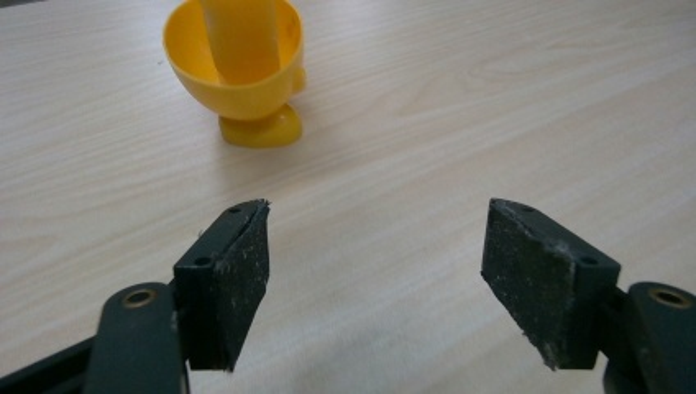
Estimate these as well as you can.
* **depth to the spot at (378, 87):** 259 millimeters.
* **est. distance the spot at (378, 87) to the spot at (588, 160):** 143 millimeters.
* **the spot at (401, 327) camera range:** 145 millimeters.
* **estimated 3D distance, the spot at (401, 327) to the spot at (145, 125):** 201 millimeters.
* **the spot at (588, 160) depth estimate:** 212 millimeters.
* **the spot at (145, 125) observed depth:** 229 millimeters.
